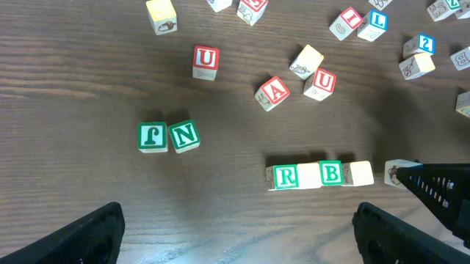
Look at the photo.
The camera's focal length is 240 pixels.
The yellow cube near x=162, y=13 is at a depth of 29.5 cm.
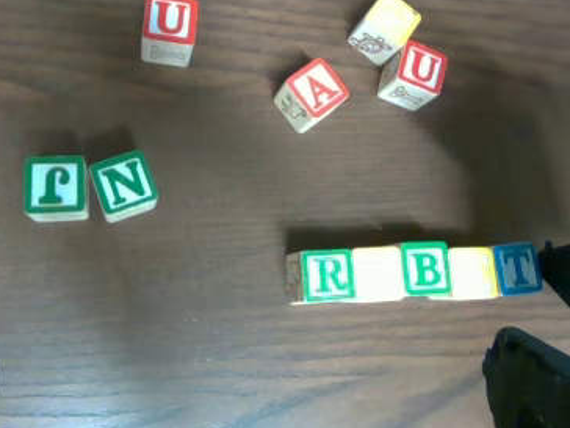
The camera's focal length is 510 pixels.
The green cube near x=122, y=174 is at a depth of 26.9 cm.
